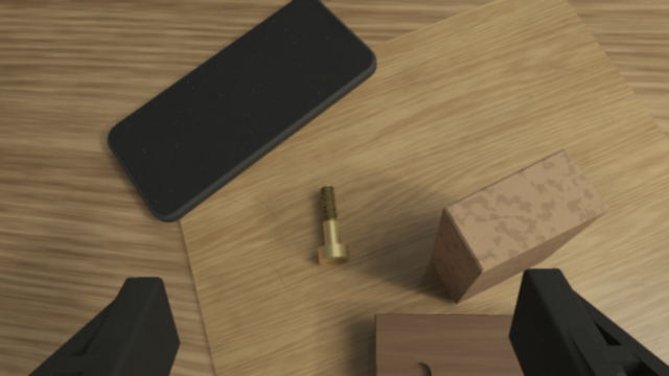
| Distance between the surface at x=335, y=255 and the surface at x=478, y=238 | 0.088 m |
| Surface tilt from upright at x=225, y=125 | 90 degrees |
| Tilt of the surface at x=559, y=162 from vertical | 90 degrees |
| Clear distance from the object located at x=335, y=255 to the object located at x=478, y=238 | 0.039 m |
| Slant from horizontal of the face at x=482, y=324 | 0 degrees |
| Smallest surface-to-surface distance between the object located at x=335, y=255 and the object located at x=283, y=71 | 0.039 m |
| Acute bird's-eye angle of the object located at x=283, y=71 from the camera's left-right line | 38 degrees |
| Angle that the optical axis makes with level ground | 68 degrees |
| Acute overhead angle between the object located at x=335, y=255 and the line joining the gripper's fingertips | 85 degrees |
